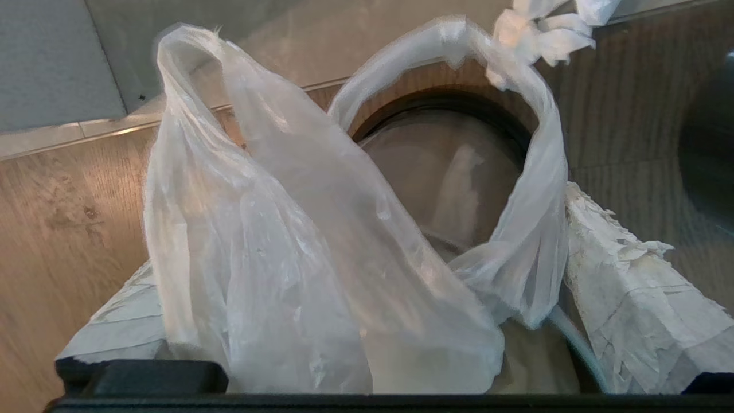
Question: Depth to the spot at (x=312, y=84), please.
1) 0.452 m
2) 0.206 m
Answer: 1

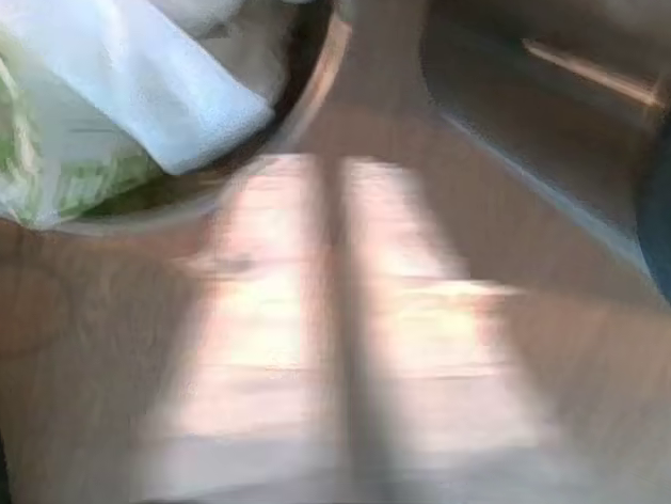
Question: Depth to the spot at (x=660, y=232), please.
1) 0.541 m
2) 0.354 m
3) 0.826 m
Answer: 2

